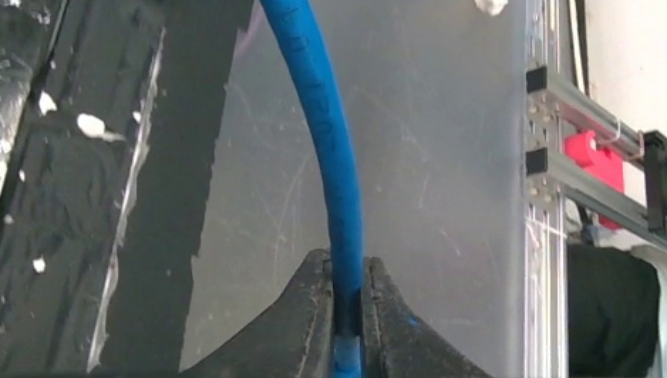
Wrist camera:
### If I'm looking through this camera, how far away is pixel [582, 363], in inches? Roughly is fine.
Roughly 34 in.

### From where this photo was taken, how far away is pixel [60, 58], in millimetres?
Roughly 385 mm.

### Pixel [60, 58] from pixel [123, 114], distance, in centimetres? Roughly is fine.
Roughly 5 cm.

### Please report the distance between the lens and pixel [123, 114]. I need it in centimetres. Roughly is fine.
Roughly 40 cm.

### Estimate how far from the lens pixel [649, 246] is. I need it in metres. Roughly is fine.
Roughly 1.00 m.

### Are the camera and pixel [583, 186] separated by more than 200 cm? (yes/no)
No.

